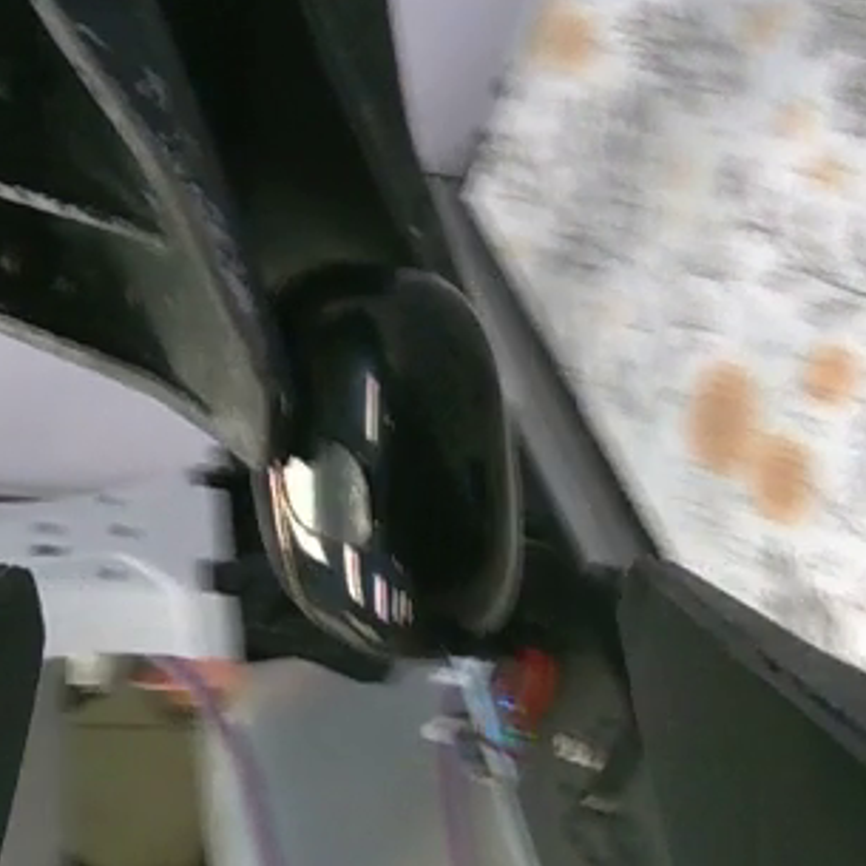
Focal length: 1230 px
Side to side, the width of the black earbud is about 33 mm.
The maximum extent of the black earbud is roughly 50 mm.
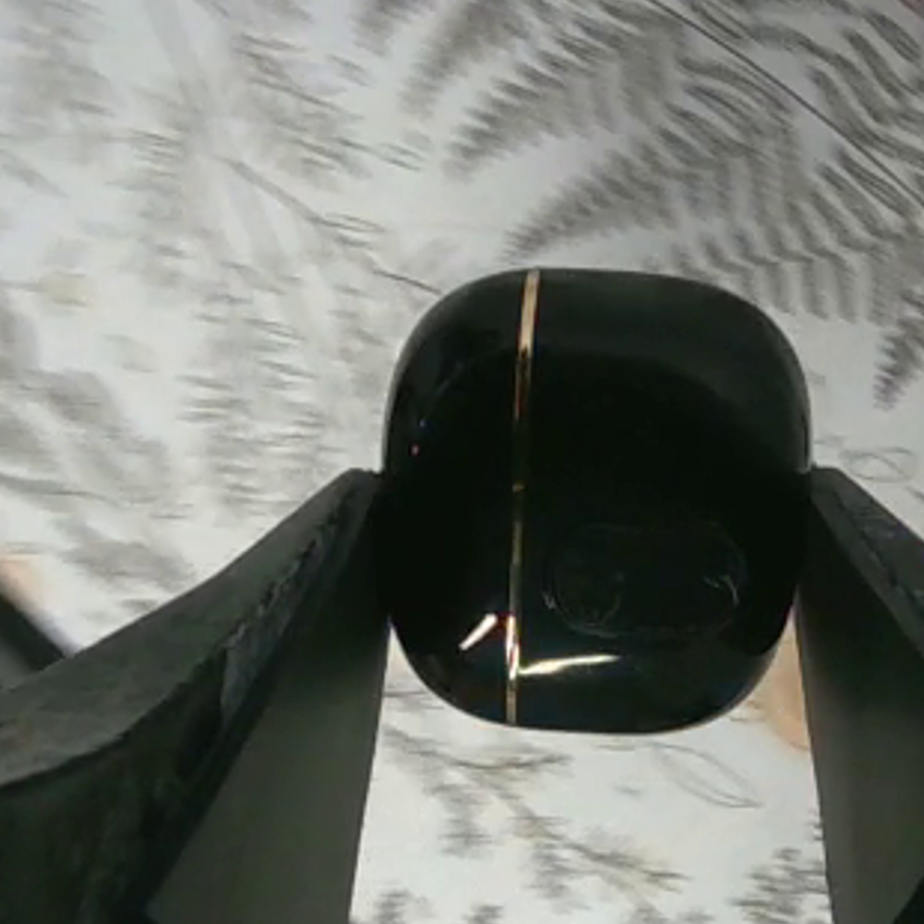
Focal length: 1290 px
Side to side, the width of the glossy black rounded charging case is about 42 mm.
